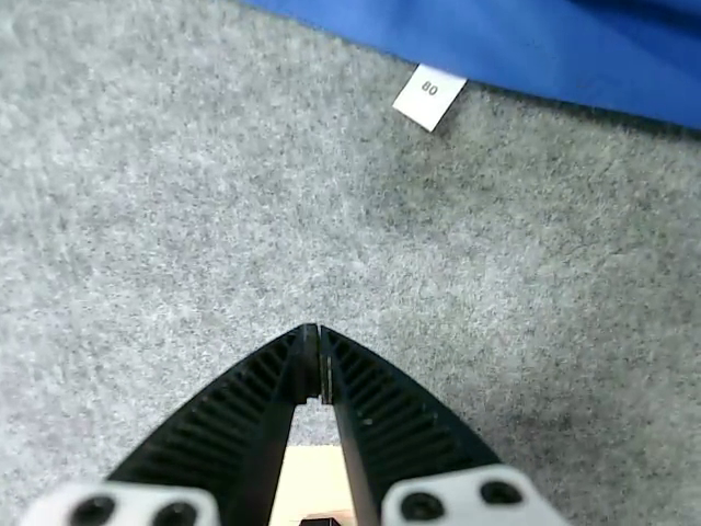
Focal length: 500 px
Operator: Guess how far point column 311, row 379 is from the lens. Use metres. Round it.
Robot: 0.12m
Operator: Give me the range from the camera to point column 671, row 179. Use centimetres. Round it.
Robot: 15cm
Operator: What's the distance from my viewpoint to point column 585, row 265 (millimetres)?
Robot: 160mm
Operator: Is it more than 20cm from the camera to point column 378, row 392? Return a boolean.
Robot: false
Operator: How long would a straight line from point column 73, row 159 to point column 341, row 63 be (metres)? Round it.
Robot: 0.09m
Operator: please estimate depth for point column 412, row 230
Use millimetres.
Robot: 159mm
